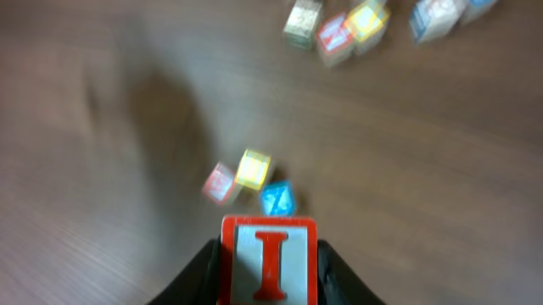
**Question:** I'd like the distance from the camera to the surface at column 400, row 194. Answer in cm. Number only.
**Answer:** 27.4

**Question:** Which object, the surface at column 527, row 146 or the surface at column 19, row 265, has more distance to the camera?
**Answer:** surface at column 19, row 265

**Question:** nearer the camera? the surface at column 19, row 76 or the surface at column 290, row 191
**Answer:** surface at column 290, row 191

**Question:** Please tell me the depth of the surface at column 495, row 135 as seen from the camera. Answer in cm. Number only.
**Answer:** 25.9

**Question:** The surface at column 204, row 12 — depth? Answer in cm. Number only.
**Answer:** 35.7

